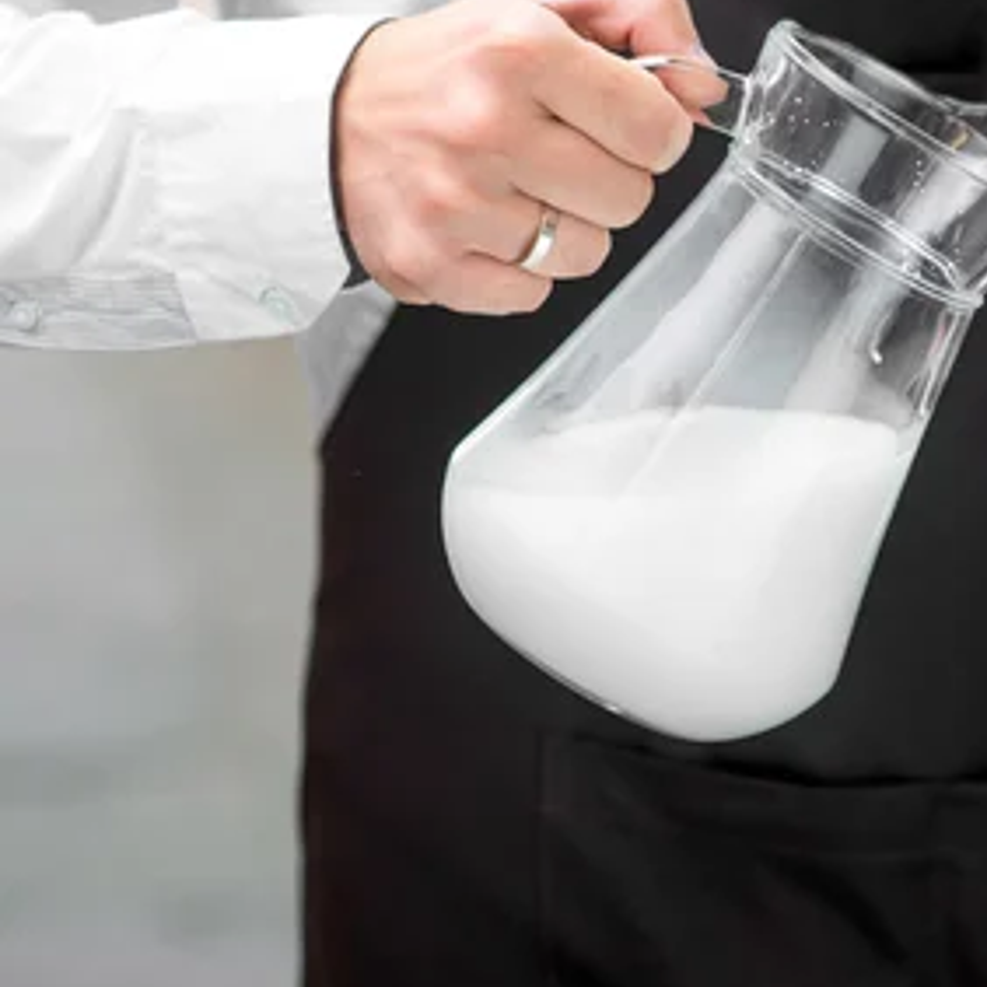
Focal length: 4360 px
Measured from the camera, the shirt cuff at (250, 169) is 1.3 m away.
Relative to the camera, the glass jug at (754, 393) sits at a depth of 1.3 m.
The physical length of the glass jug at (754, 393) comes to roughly 0.2 m.
